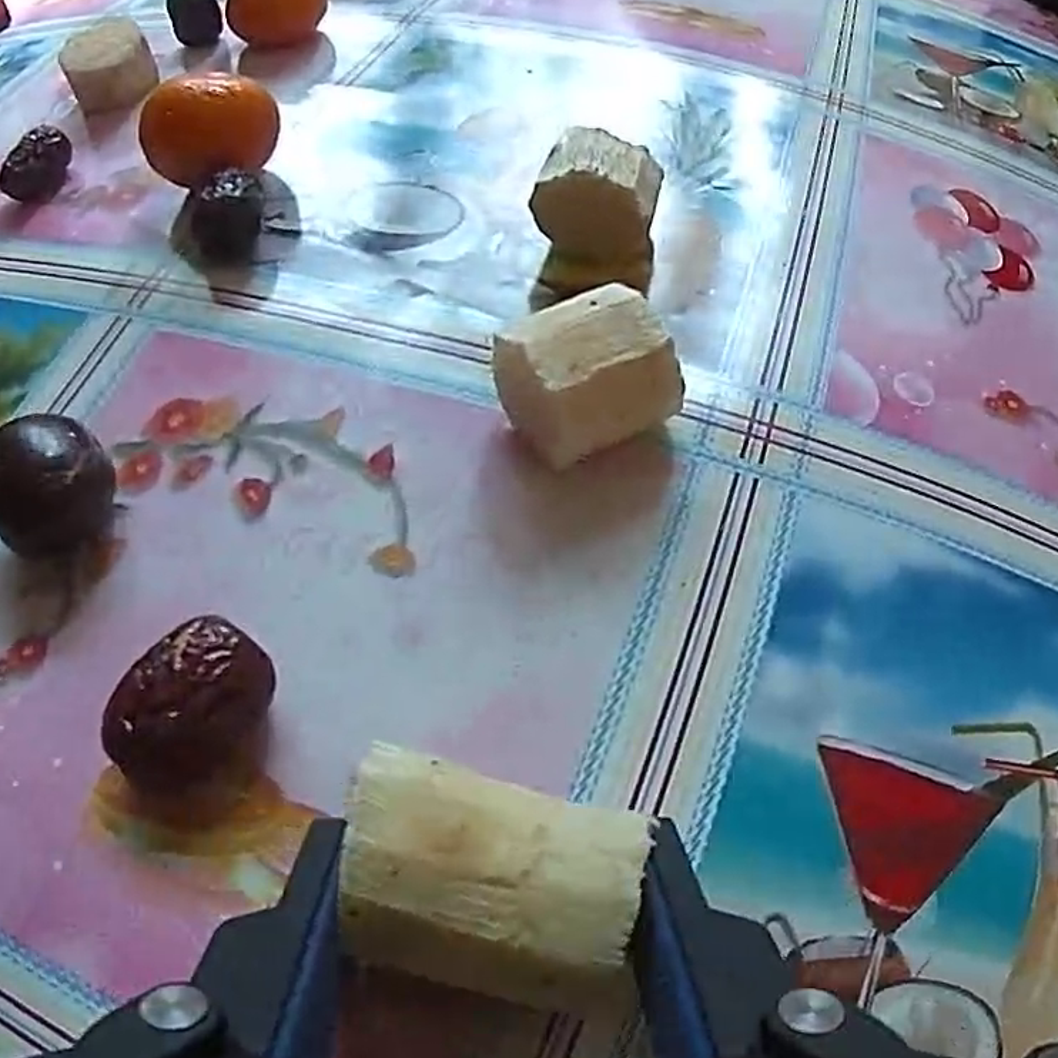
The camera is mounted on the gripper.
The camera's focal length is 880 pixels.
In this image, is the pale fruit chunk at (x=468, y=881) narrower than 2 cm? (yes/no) No.
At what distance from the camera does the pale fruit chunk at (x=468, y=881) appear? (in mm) It's 97 mm away.
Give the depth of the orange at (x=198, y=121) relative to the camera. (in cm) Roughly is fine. About 18 cm from the camera.
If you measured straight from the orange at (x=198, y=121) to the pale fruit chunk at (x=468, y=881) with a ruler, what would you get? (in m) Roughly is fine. Somewhere around 0.19 m.
